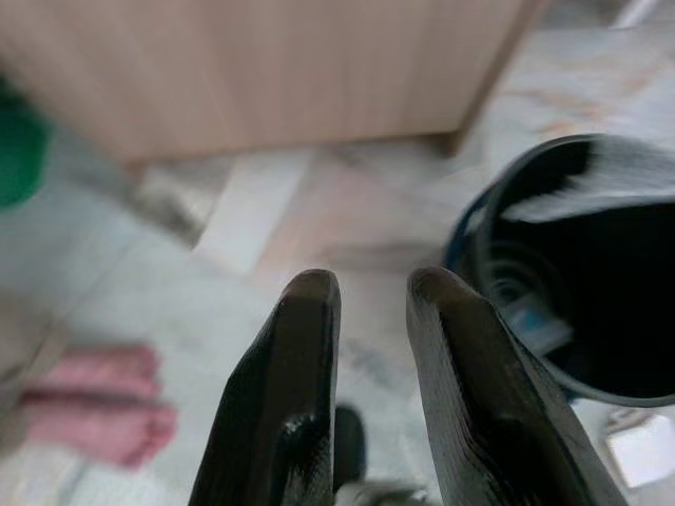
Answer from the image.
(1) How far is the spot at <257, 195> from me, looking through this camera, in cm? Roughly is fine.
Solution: 74 cm.
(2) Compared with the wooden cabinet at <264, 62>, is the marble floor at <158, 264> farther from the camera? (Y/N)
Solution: Y.
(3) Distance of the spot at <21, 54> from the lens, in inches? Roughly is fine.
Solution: 17 in.
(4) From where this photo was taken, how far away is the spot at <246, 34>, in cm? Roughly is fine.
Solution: 44 cm.
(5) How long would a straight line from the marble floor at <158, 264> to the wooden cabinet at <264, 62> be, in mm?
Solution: 390 mm.
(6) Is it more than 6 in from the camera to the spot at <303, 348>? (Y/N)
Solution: N.
